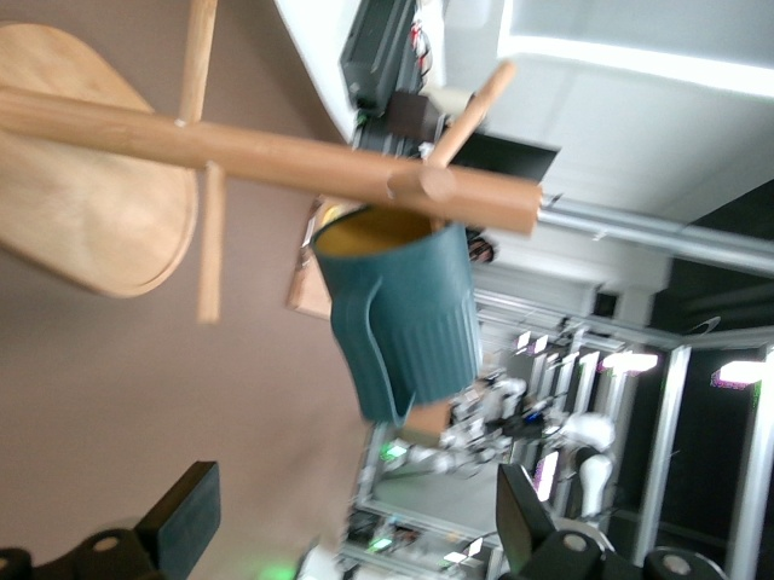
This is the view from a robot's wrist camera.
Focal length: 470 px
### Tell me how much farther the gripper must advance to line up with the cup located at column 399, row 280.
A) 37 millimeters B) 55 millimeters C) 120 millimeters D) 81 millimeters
B

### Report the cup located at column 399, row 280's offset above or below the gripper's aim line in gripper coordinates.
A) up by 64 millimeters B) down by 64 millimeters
A

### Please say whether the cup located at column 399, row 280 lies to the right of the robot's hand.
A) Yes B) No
A

